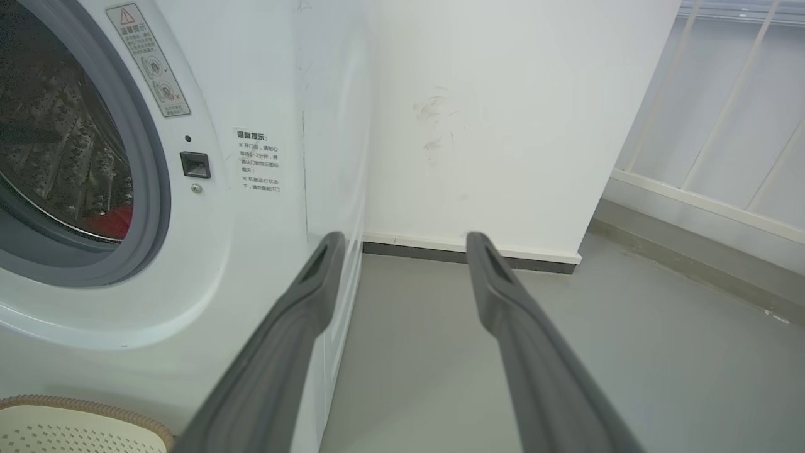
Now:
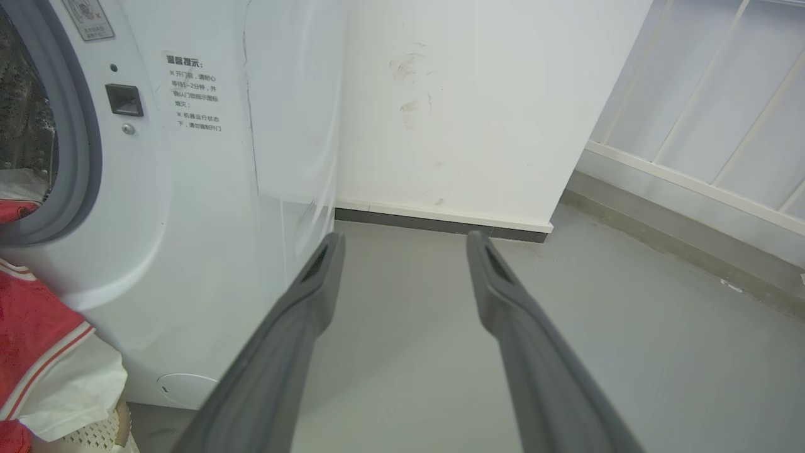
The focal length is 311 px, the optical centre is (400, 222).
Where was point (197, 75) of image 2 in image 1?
[262, 147]
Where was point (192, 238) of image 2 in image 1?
[246, 282]
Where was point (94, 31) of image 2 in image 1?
[173, 109]
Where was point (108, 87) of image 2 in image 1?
[182, 154]
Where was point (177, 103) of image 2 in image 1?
[243, 169]
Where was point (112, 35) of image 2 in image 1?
[188, 112]
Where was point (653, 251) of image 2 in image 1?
[689, 281]
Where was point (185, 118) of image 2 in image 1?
[249, 181]
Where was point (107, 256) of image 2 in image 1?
[167, 296]
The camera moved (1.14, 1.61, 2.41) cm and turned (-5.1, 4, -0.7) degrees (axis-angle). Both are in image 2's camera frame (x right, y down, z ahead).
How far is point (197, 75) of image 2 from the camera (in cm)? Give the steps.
Same point in image 1: (262, 147)
Lens distortion: small
Without the rotation = (262, 147) rotated by (5.1, -4, 0.7) degrees = (232, 112)
Disparity in y = 112 − 75 = 37 px
Pixels from centre = 112 − 222 = -110 px
Depth = (focal length × move down − pixels from centre × move ahead) ÷ disparity = (311 × 1.61 − (-110) × 2.41) ÷ 37 = (500.71 − (-265.1)) ÷ 37 = 765.81 ÷ 37 = 20.7 cm
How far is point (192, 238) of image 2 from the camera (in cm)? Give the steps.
Same point in image 1: (246, 282)
Lens distortion: small
Without the rotation = (246, 282) rotated by (5.1, -4, 0.7) degrees = (220, 253)
Disparity in x = 220 − 192 = 28 px
Pixels from centre = 220 − 400 = -180 px
Depth = (focal length × move right − pixels from centre × move ahead) ÷ disparity = (311 × 1.14 − (-180) × 2.41) ÷ 28 = (354.54 − (-433.8)) ÷ 28 = 788.34 ÷ 28 = 28.2 cm
